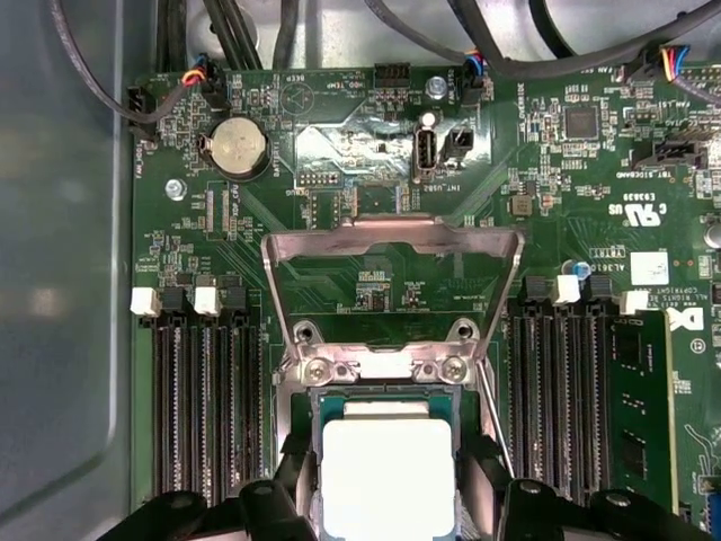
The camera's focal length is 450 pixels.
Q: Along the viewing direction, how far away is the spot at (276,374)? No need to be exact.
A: 0.15 metres
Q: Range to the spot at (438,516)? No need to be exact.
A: 0.14 metres
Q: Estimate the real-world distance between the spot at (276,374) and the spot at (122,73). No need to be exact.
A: 0.12 metres
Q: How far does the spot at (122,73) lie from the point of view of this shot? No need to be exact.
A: 0.16 metres
